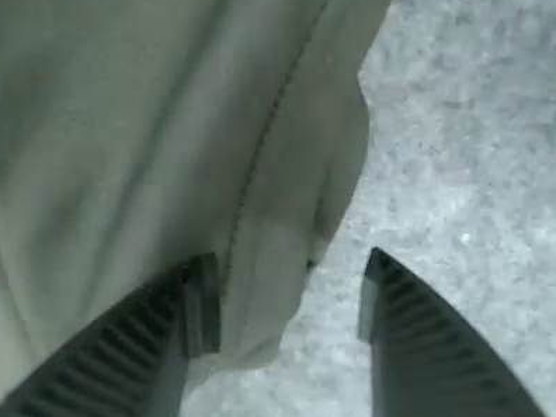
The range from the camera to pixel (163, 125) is 0.125 metres.
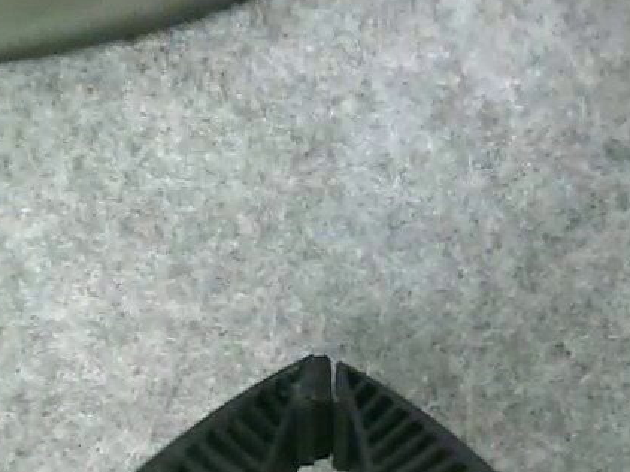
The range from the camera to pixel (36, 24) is 0.143 metres.
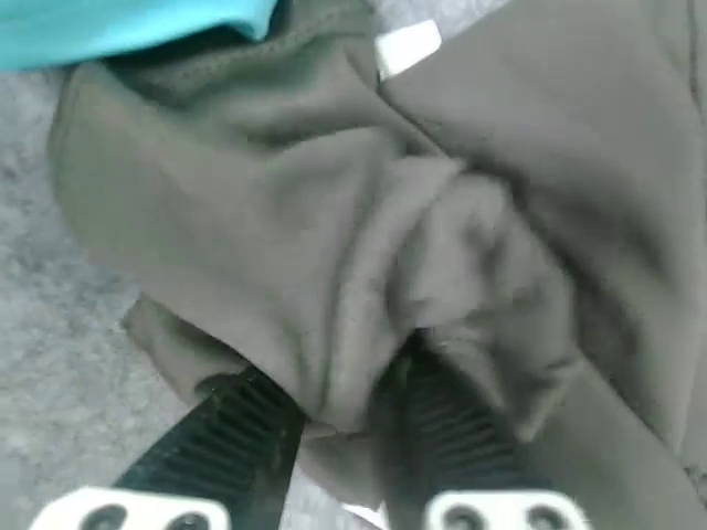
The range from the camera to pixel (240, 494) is 0.079 metres.
